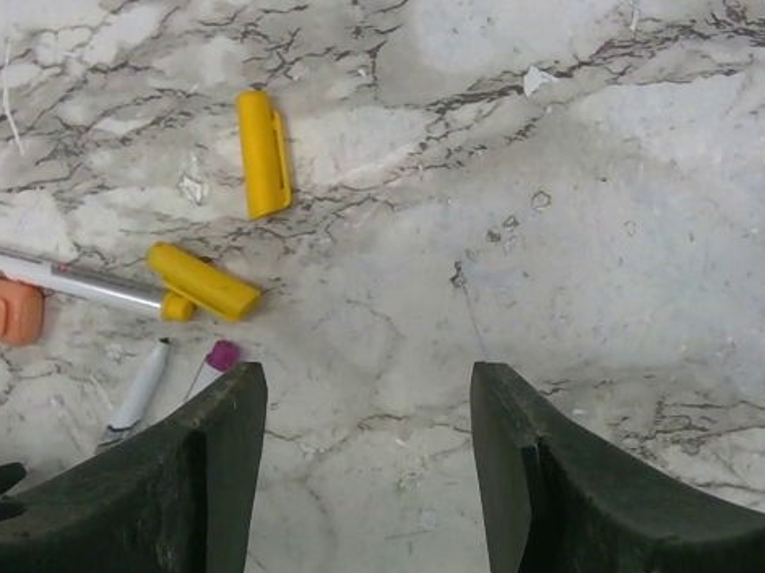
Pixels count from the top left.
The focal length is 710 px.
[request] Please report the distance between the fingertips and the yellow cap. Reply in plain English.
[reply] I estimate 112 mm.
